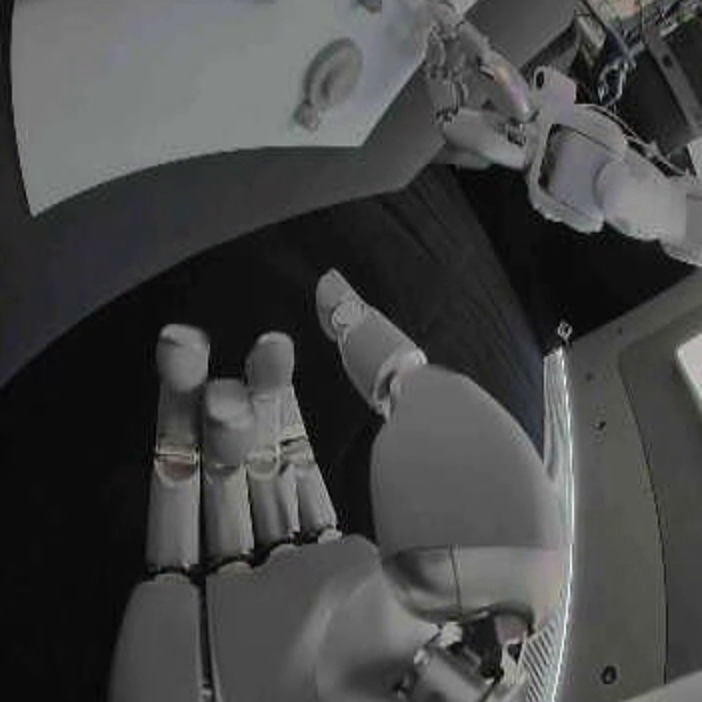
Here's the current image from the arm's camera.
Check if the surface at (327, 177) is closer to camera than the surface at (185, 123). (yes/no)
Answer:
No
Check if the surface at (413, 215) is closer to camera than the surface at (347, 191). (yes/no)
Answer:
No
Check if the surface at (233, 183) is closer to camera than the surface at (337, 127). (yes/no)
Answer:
Yes
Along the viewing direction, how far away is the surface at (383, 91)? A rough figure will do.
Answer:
285 mm
